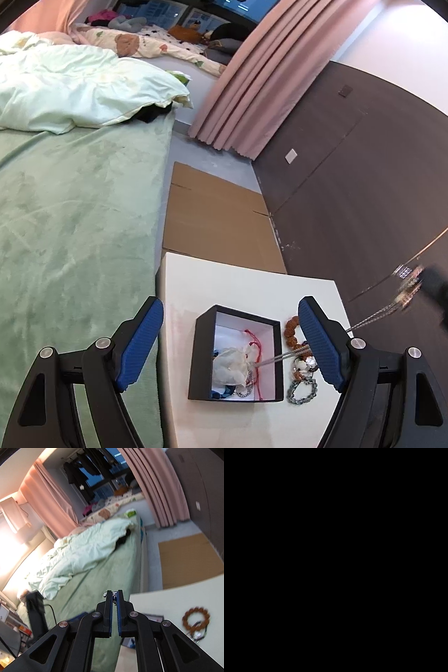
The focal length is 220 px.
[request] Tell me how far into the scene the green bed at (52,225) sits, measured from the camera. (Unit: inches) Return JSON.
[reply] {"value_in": 9.7}
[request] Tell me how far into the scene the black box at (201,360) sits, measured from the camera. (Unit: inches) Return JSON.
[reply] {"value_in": 8.3}
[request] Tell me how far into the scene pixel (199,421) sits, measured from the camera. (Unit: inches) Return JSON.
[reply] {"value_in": 6.9}
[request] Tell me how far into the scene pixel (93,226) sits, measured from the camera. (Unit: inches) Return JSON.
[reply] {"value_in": 11.3}
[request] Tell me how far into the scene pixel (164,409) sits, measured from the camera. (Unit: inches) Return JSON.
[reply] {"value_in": 7.2}
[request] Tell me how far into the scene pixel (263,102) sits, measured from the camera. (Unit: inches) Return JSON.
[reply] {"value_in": 54.6}
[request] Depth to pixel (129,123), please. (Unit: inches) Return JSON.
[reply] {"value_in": 21.0}
